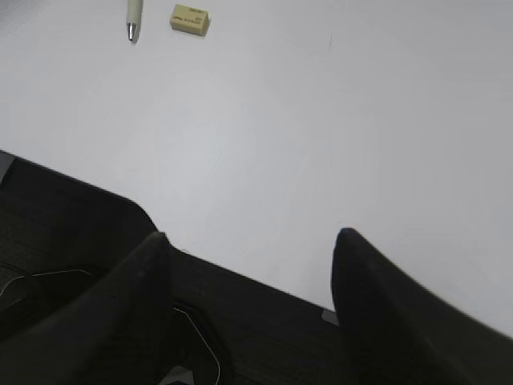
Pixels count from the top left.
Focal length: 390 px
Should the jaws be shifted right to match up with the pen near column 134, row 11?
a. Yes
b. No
b
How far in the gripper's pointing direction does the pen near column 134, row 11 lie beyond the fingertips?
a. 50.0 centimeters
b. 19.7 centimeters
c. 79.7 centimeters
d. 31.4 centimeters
d
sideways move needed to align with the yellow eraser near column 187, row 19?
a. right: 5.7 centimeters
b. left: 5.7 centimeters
b
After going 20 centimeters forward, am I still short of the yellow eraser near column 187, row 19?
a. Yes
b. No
a
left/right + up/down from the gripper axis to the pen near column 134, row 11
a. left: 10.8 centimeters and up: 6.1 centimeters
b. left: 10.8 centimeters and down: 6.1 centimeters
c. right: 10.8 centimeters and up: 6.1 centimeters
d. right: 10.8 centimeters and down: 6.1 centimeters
a
